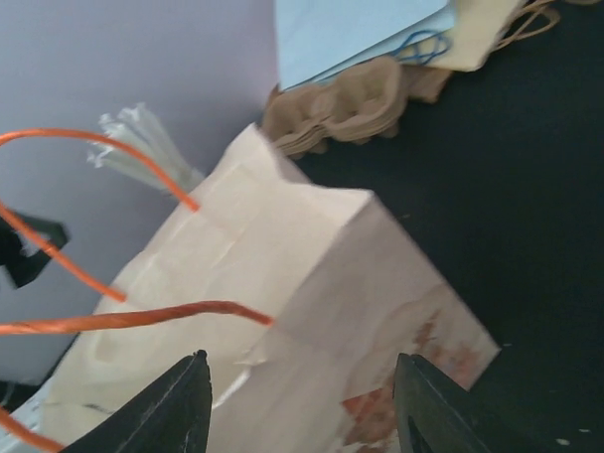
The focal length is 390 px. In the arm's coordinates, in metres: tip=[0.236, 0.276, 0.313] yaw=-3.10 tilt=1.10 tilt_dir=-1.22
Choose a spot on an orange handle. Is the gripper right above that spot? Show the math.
Orange handle: pixel (11, 218)
Where the gripper would land: (493, 451)
Offset right in the image ~ -0.247 m
Offset up in the image ~ 0.140 m
Image right, in the arm's axes = (cos(yaw), sin(yaw)) = (cos(-3.10), sin(-3.10)) = (-0.999, -0.042)
Image up, in the arm's axes = (-sin(yaw), cos(yaw)) = (0.042, -0.999)
Move = offset right * image right + offset up * image up = -0.247 * (-0.999, -0.042) + 0.140 * (0.042, -0.999) = (0.253, -0.129) m
New position = tip + move = (0.236, 0.276) + (0.253, -0.129) = (0.489, 0.147) m
Length of the move = sqrt(0.253**2 + (-0.129)**2) = 0.284 m
Lined up (within 0.02 m)? 0.284 >= 0.02, so no
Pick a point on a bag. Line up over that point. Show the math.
Bag: pixel (333, 402)
Where the gripper would land: (493, 451)
Offset right in the image ~ -0.042 m
Offset up in the image ~ 0.012 m
Image right, in the arm's axes = (cos(yaw), sin(yaw)) = (cos(-3.10), sin(-3.10)) = (-0.999, -0.042)
Image up, in the arm's axes = (-sin(yaw), cos(yaw)) = (0.042, -0.999)
Move = offset right * image right + offset up * image up = -0.042 * (-0.999, -0.042) + 0.012 * (0.042, -0.999) = (0.042, -0.010) m
New position = tip + move = (0.236, 0.276) + (0.042, -0.010) = (0.278, 0.266) m
Length of the move = sqrt(0.042**2 + (-0.010)**2) = 0.043 m
Lined up before moving (within 0.02 m)? 0.043 >= 0.02, so no
